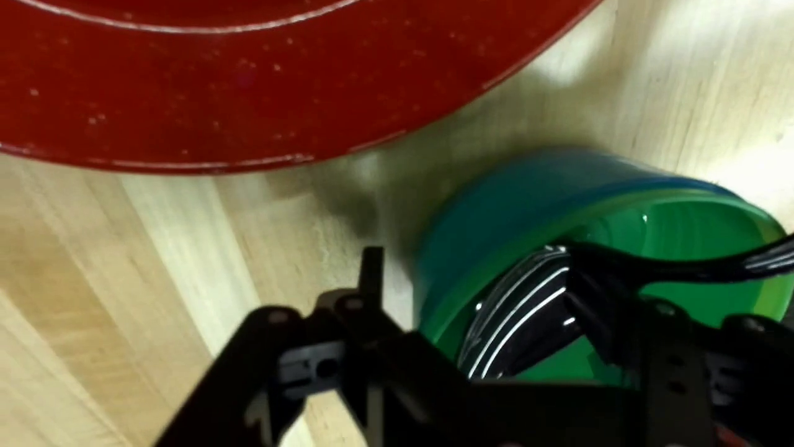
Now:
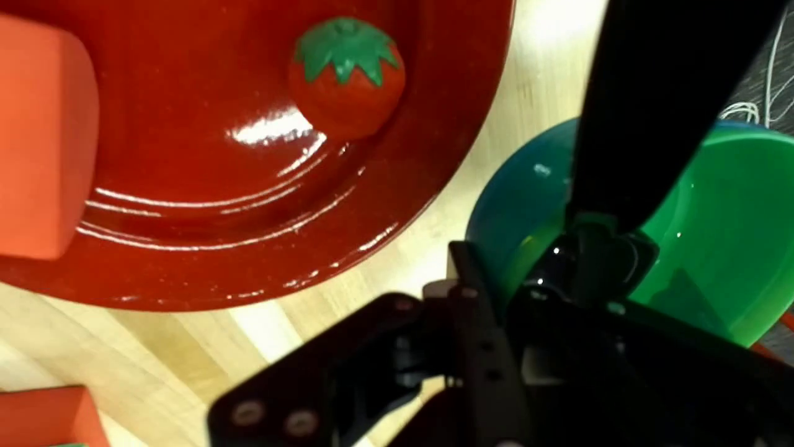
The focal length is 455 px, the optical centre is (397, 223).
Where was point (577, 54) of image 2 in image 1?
out of view
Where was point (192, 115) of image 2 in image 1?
out of view
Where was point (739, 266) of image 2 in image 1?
out of view
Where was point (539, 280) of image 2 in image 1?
moved
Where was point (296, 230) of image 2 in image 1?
[290, 35]
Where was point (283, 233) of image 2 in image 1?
[263, 36]
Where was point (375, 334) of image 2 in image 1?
on the gripper
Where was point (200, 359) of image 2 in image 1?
[71, 290]
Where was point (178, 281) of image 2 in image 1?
[21, 82]
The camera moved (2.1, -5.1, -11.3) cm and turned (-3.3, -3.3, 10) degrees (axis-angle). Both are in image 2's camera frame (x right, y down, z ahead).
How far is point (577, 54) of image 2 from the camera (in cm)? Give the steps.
In image 1: out of view, so can't triangulate
Depth by eye ~ 22.2 cm
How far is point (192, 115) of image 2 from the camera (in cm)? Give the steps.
In image 1: out of view, so can't triangulate
Depth by eye ~ 19.5 cm
